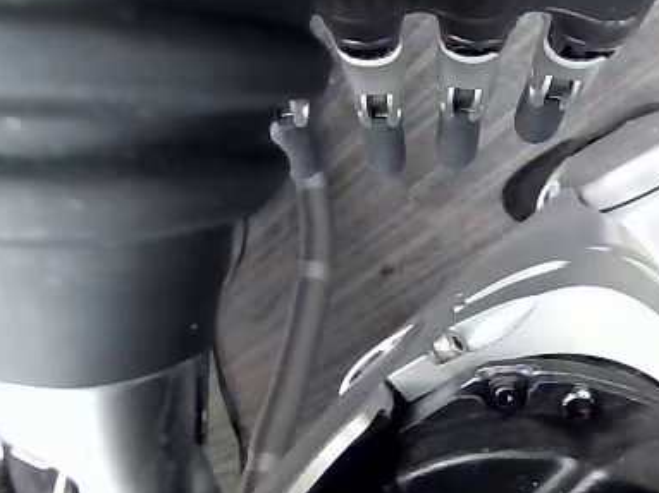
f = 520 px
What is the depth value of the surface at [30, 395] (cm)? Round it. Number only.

7

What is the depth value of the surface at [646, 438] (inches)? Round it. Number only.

4

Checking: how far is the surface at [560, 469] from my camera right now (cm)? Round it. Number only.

9

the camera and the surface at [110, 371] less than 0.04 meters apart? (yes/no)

no

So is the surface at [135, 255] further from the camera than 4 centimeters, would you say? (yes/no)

yes

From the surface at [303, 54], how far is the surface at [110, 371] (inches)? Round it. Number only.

2

